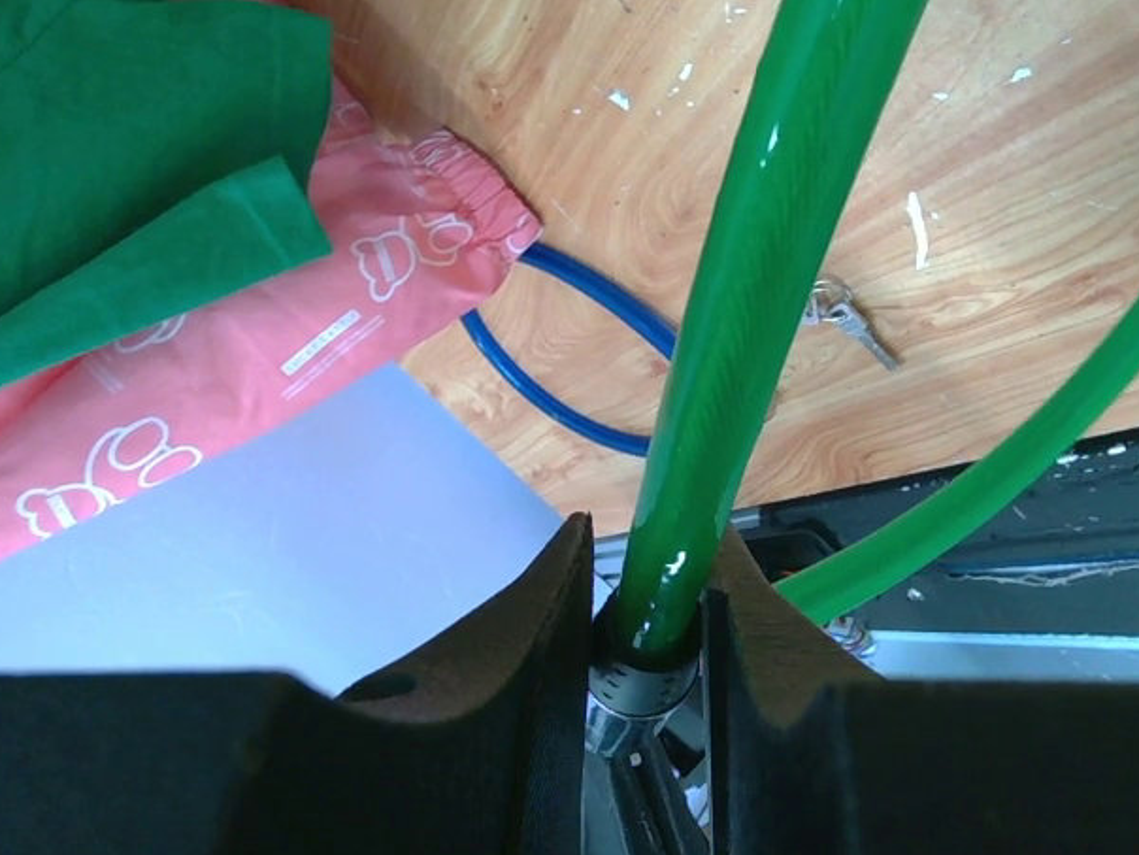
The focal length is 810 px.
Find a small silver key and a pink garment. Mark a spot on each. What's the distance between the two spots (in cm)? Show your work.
Small silver key: pixel (843, 314), depth: about 35.0 cm
Pink garment: pixel (16, 465), depth: about 32.6 cm
Offset in the image plane: about 34.6 cm
Depth offset = 35.0 - 32.6 = 2.4 cm
Distance = sqrt(offset in the image plane^2 + depth offset^2) = sqrt(34.6^2 + 2.4^2) = 34.7 cm
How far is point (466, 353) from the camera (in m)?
0.637
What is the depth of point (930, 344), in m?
0.339
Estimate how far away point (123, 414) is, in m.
0.341
